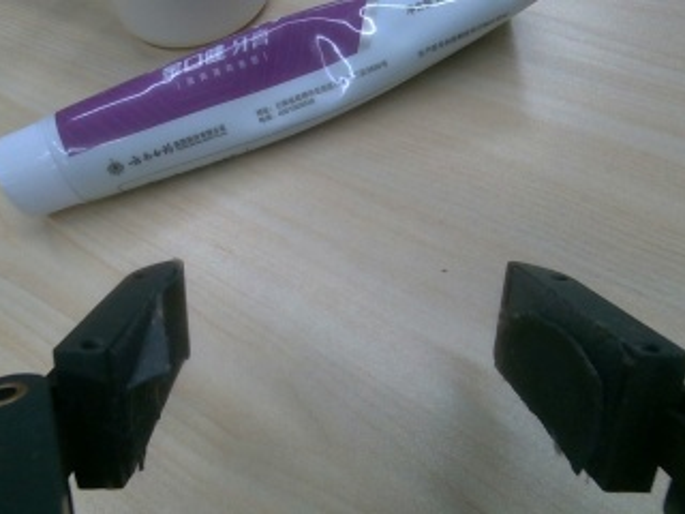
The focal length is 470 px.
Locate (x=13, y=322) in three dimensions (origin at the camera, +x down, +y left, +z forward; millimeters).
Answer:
(20, 101, 133)

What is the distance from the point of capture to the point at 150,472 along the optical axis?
0.112 metres

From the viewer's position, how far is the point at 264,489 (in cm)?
11.0

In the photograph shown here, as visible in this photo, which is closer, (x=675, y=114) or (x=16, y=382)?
(x=16, y=382)

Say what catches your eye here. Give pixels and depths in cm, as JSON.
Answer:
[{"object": "toothpaste tube", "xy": [264, 82], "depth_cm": 14.7}]

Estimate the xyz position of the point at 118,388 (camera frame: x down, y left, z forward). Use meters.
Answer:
(0.018, 0.031, 0.062)

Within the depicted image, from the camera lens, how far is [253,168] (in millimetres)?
159

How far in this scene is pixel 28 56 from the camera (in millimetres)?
198

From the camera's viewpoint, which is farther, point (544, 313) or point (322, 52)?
point (322, 52)

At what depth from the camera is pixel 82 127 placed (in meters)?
0.133

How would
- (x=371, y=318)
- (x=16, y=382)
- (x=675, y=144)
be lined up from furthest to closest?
(x=675, y=144)
(x=371, y=318)
(x=16, y=382)

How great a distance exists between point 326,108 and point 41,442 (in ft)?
0.422

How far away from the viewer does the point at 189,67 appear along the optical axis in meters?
0.143

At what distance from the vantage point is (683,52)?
17.8 cm

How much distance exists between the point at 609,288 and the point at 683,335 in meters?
0.020

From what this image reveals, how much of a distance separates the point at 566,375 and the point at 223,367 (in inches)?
3.32

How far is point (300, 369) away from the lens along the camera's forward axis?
0.124m

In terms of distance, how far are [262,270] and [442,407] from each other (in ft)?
0.206
